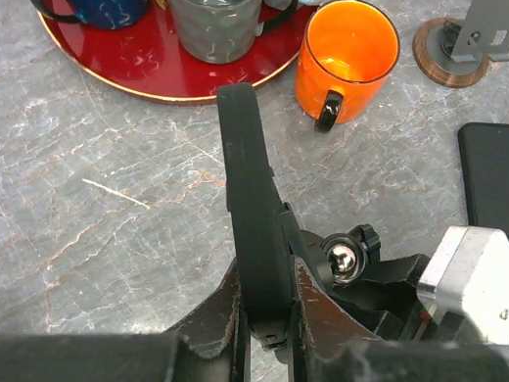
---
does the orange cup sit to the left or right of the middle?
right

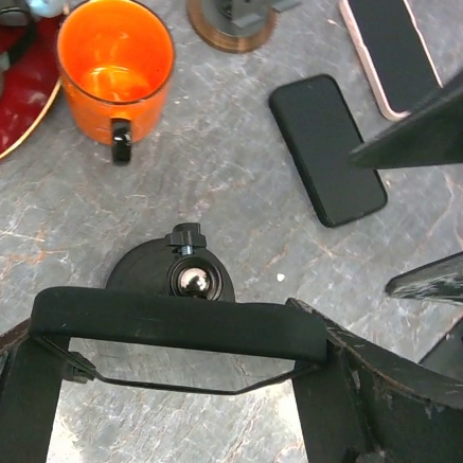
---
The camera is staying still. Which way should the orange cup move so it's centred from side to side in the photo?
right

